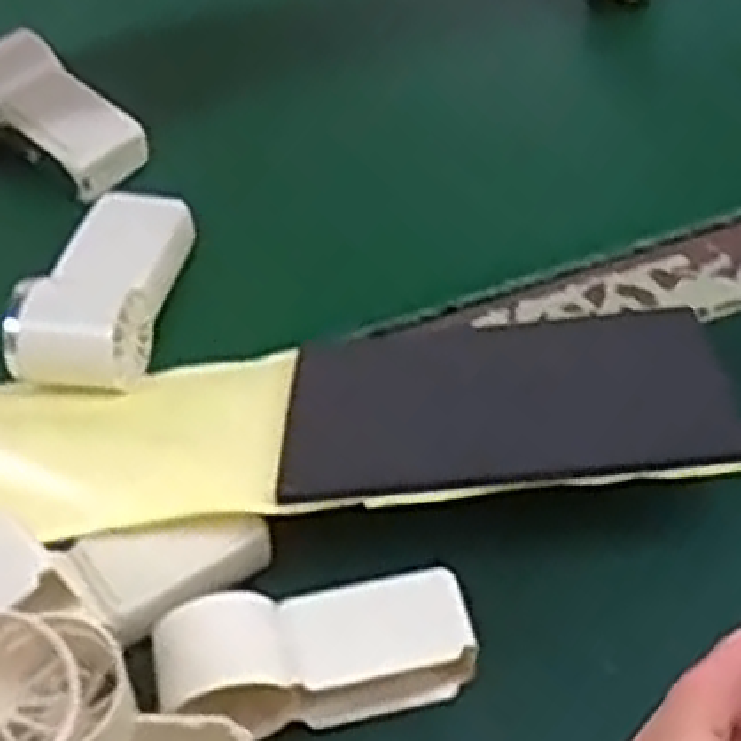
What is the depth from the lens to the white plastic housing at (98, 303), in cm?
50.7
